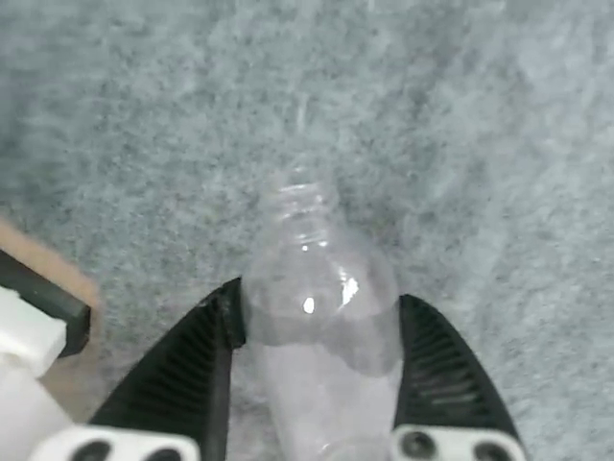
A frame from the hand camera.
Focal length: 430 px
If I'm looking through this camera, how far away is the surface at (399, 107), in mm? 121mm
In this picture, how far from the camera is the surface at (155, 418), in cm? 8.3cm
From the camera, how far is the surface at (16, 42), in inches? 4.4in
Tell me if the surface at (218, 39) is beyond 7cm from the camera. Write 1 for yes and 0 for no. 1
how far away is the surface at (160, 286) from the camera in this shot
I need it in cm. 13.9cm
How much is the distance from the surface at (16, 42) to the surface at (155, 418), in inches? 4.0in
